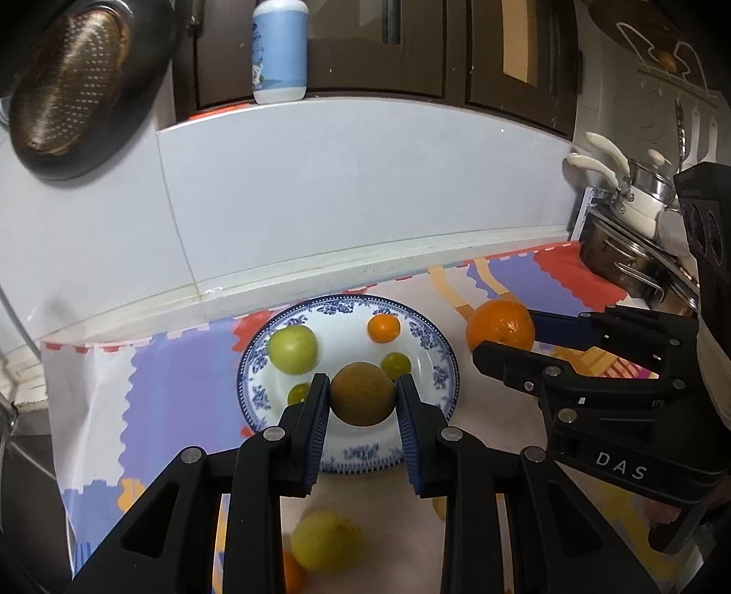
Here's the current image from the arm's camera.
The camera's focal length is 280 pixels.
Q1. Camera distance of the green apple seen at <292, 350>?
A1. Close to 24.9 cm.

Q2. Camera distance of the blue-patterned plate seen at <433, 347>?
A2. Close to 29.0 cm.

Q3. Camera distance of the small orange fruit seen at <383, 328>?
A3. Close to 29.5 cm.

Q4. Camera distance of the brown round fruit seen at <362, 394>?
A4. Close to 10.6 cm.

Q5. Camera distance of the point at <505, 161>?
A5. Close to 34.4 cm.

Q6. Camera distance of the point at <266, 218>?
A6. Close to 28.6 cm.

